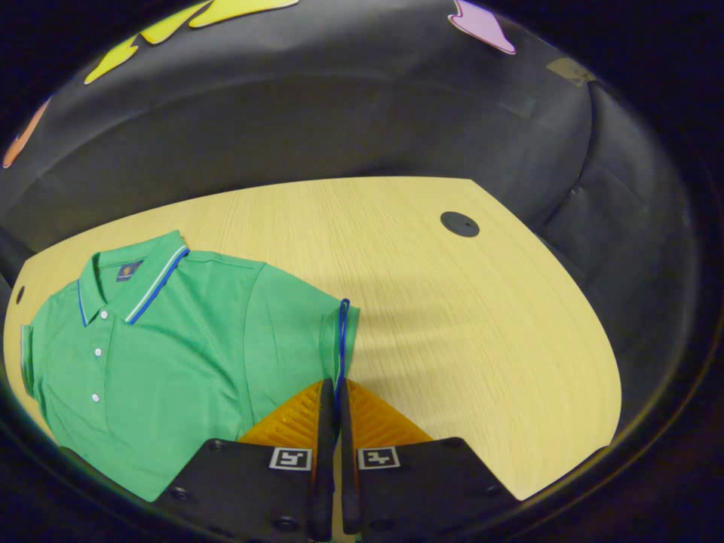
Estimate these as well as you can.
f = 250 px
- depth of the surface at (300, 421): 0.089 m
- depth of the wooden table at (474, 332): 0.184 m
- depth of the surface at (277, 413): 0.094 m
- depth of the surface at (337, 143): 0.305 m
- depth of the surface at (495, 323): 0.193 m
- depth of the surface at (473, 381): 0.152 m
